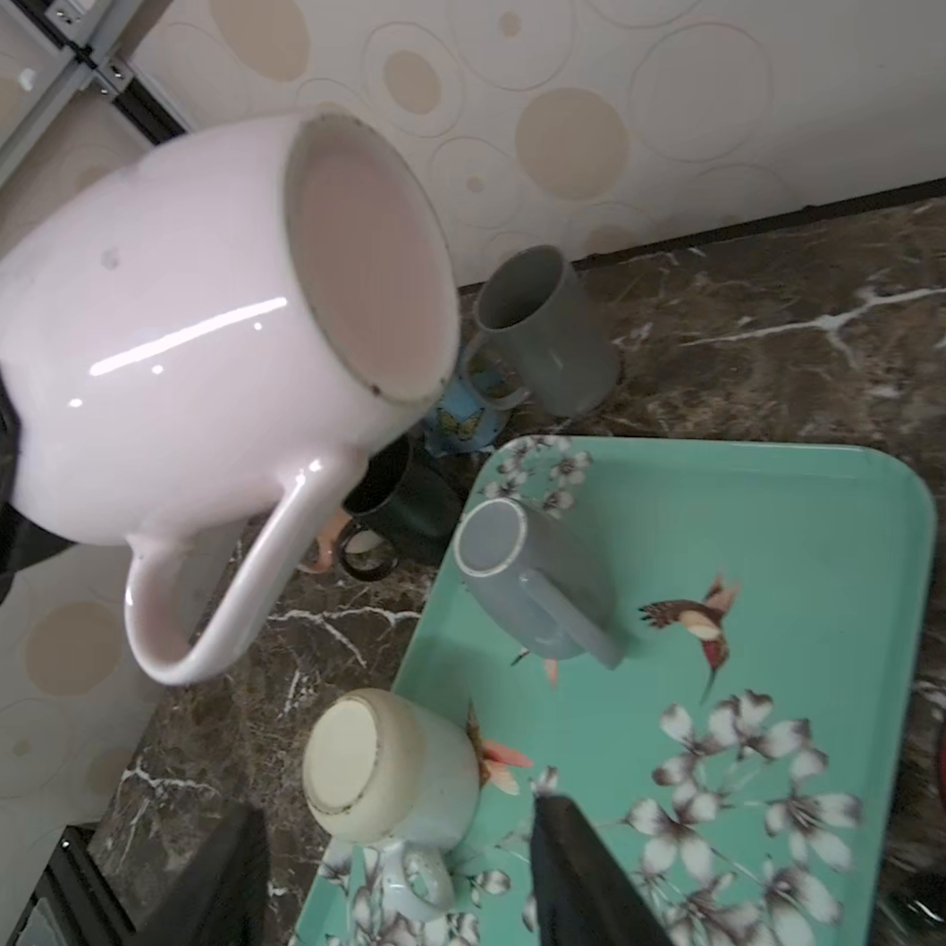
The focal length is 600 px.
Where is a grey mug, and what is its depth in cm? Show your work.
Pixel: (535, 577)
Opposite edges: (503, 628), (585, 546)
Apparent size = √((585 - 503)² + (628 - 546)²) = 116 px
Actual size ≈ 7.1 cm
Depth = focal length × actual size / apparent size = 600 × 7.1 / 116 = 36.7 cm
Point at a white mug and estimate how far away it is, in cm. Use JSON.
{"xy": [218, 324], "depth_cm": 10.0}
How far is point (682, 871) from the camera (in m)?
0.319
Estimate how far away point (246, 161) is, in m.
0.100
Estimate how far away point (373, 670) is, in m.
0.531
